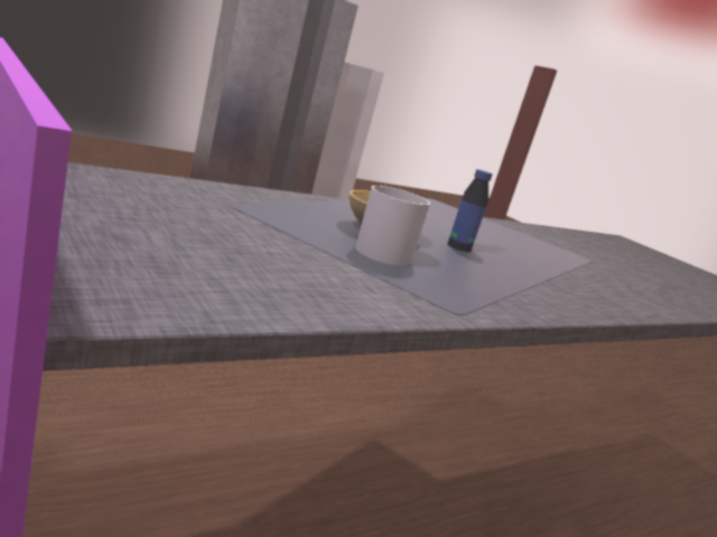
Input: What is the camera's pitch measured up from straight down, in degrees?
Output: 73
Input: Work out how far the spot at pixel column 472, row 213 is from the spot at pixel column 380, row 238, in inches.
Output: 10
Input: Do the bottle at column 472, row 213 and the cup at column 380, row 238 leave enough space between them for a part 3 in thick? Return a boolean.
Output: true
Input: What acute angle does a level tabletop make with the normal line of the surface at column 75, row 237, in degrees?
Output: 90
